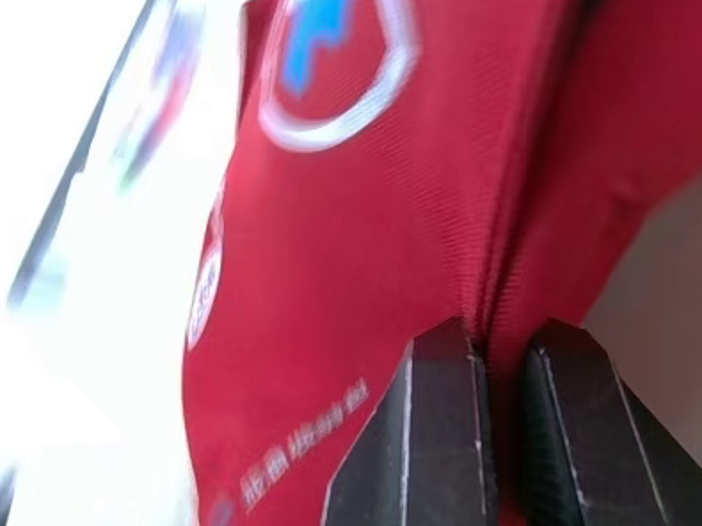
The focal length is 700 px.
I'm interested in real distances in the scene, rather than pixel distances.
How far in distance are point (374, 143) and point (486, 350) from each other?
5.1 cm

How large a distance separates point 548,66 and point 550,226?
18 millimetres

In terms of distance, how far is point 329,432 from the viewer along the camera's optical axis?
12.1cm

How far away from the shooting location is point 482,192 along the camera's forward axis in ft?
0.275

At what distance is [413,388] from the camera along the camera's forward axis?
2.76 inches

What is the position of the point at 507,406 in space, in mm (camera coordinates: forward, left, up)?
(78, -18, -16)

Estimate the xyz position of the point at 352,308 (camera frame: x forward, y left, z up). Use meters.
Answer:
(0.118, 0.000, -0.008)

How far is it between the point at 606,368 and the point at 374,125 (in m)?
0.064

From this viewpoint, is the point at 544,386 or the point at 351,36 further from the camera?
the point at 351,36

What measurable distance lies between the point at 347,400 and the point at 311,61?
6.9 centimetres

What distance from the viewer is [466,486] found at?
60 mm

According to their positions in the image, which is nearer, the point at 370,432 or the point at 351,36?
the point at 370,432

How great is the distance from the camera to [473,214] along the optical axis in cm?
8.5

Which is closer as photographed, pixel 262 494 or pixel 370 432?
pixel 370 432

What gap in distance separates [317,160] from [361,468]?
0.262 ft

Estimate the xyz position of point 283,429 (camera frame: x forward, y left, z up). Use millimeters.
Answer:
(133, 13, -32)

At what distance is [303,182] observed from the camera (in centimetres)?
13.8

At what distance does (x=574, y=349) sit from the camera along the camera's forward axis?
74mm

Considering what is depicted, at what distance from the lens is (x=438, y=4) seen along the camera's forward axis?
103mm

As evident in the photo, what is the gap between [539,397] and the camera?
7.0 centimetres

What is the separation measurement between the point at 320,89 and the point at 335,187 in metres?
0.022
